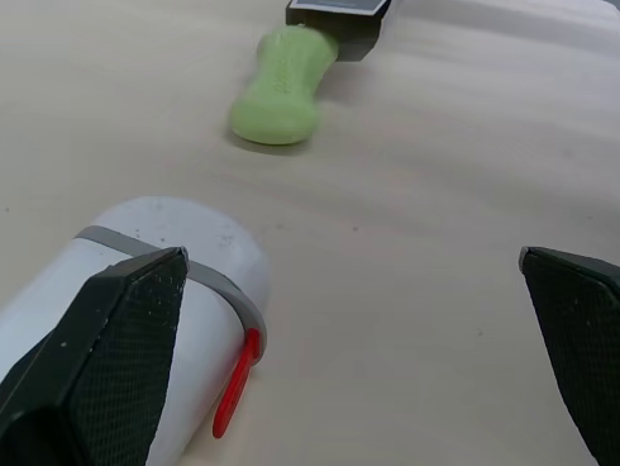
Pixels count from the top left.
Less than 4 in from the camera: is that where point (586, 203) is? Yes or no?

no

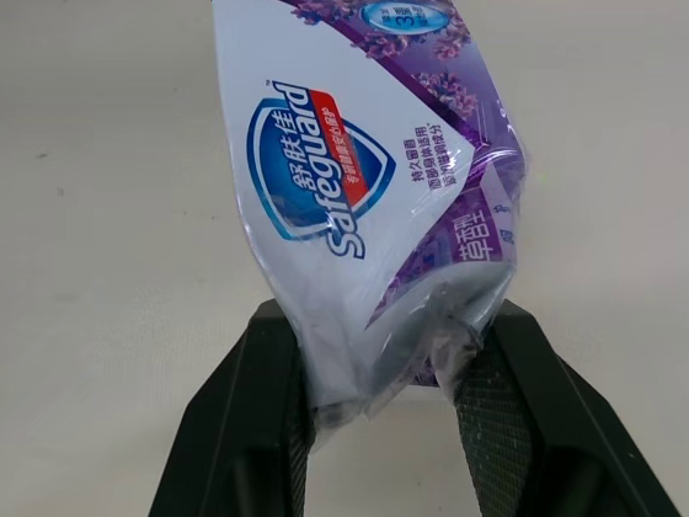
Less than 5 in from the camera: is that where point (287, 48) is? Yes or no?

yes

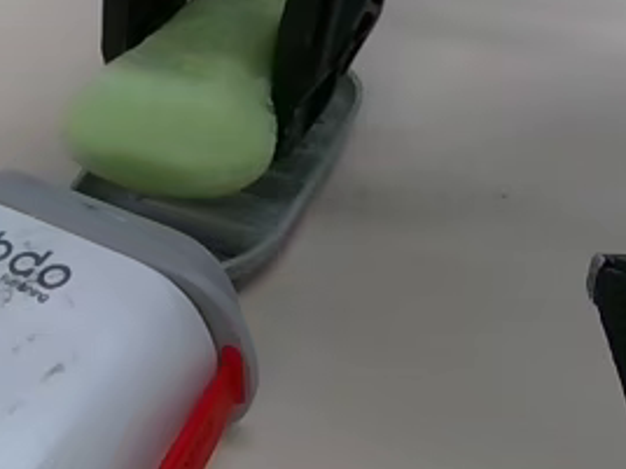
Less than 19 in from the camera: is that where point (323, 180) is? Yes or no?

yes

